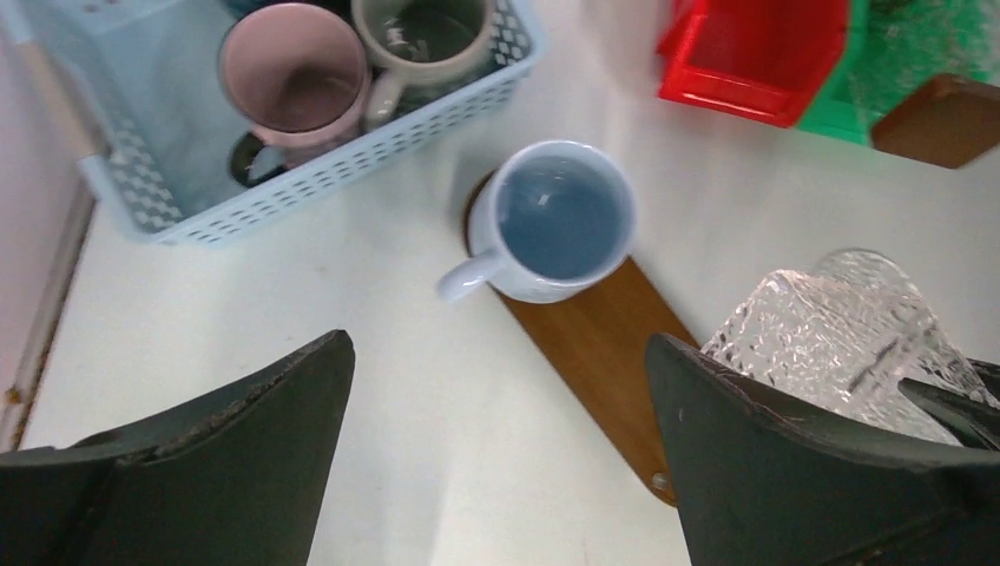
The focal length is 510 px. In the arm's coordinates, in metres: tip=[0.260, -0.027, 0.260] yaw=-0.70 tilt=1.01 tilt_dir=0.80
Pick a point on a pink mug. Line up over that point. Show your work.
Pink mug: pixel (293, 64)
Spot straight below the gripper: (466, 350)
Error right in the image ≈ -0.129 m
Error up in the image ≈ 0.206 m
Image right, in the arm's axes = (cos(yaw), sin(yaw)) = (cos(-0.70), sin(-0.70)) = (0.765, -0.644)
Image up, in the arm's axes = (-sin(yaw), cos(yaw)) = (0.644, 0.765)
Move = error right × image right + error up × image up = -0.129 × (0.765, -0.644) + 0.206 × (0.644, 0.765) = (0.034, 0.241) m
Target = tip + move = (0.260, -0.027) + (0.034, 0.241) = (0.294, 0.214) m
Distance to move = √(0.034² + 0.241²) = 0.243 m
Lined up to begin with (within 0.02 m)? 0.243 ≥ 0.02, so no
